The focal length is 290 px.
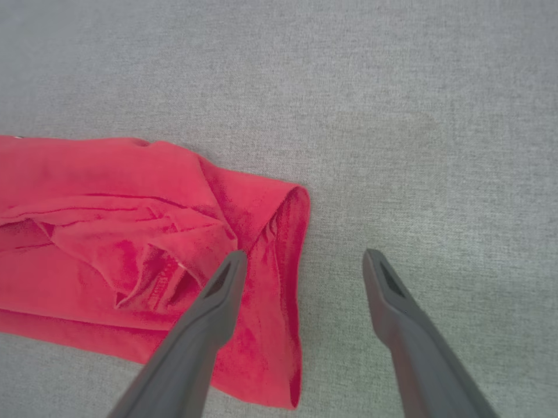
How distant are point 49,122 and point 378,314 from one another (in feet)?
0.906

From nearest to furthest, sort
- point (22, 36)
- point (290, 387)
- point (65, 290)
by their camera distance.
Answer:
point (290, 387)
point (65, 290)
point (22, 36)

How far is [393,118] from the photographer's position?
0.163m

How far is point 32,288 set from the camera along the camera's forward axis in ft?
0.580

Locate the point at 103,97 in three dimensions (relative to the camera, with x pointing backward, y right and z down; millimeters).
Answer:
(-224, -133, -85)

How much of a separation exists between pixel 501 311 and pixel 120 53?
1.026 ft

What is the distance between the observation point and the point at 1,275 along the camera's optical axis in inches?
7.35

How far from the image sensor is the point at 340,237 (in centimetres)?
15.3

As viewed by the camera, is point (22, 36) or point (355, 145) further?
point (22, 36)

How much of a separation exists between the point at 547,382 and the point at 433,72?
17.1 cm

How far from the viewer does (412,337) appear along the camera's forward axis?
6.8cm

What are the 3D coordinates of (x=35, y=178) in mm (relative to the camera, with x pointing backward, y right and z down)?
(-177, -146, -18)

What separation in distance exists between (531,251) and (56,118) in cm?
32.8

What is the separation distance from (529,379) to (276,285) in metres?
0.123

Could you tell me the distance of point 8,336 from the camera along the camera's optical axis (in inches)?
8.05

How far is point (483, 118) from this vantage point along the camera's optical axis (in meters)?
0.151

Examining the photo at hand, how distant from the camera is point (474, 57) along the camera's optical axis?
0.163 metres

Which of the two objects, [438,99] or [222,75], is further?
[222,75]

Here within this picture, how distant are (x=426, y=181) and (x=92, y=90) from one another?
0.252 meters

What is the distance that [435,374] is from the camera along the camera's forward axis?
0.191ft

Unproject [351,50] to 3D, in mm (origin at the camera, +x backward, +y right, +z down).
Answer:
(-183, 48, -103)

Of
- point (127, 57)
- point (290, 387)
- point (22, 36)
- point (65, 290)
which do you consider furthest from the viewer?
point (22, 36)
